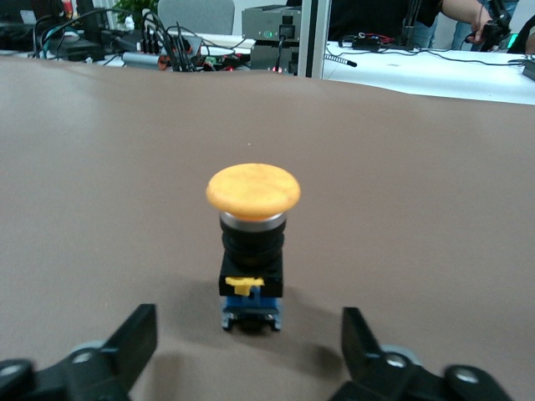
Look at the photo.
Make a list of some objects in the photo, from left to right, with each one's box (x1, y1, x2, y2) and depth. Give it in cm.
- yellow push button: [206, 164, 300, 221], 12.1 cm
- gray electronic device: [242, 5, 302, 43], 61.9 cm
- gray electronic device: [251, 43, 299, 74], 64.8 cm

